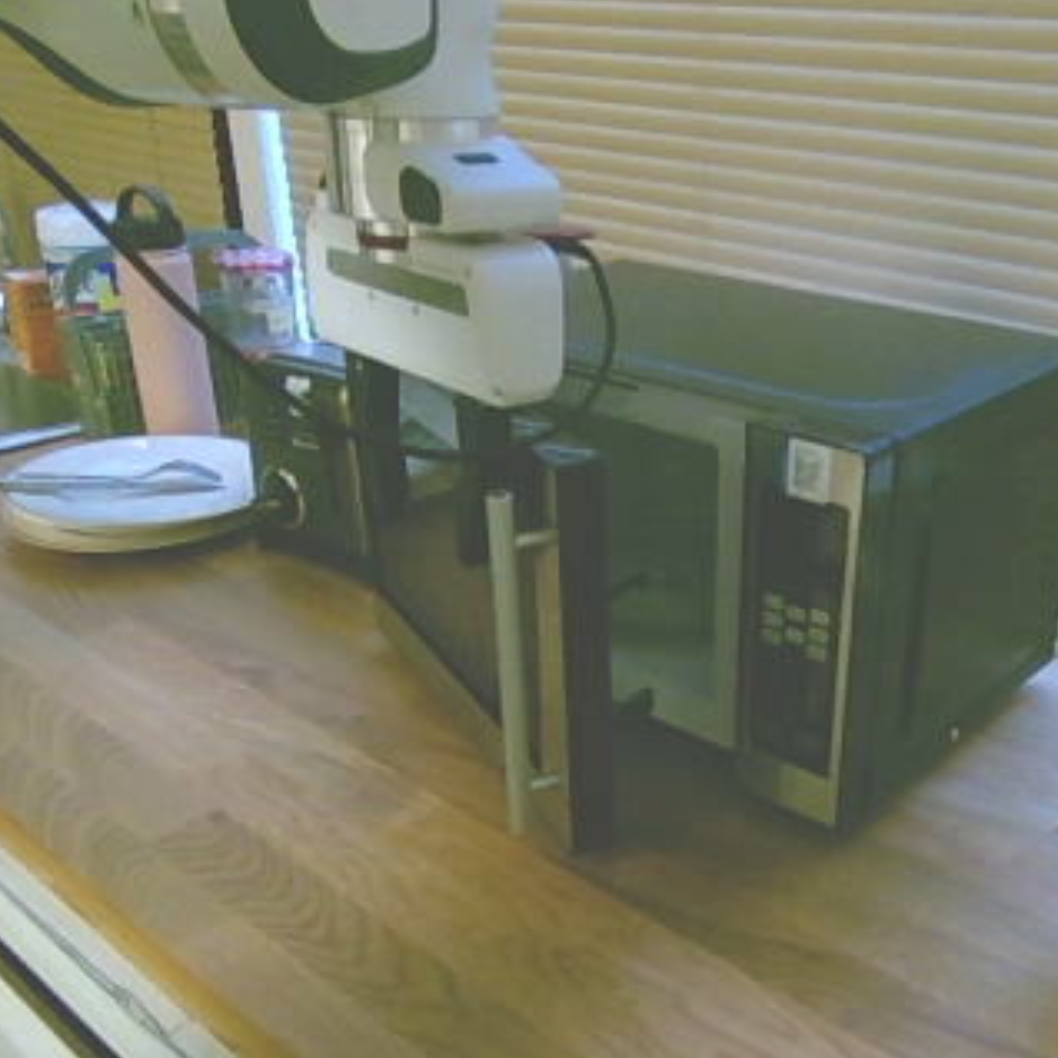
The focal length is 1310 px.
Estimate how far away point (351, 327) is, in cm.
71.4
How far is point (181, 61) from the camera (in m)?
0.539
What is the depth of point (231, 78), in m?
0.535
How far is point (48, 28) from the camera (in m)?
0.557
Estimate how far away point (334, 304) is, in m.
0.722
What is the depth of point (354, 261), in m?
0.696
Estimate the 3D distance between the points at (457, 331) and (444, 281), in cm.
2.5
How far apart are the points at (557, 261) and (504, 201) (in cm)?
3.7
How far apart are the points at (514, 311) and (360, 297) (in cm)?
13.5
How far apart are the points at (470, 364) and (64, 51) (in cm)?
21.4
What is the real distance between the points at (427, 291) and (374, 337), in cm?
6.2
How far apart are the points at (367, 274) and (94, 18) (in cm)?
17.5
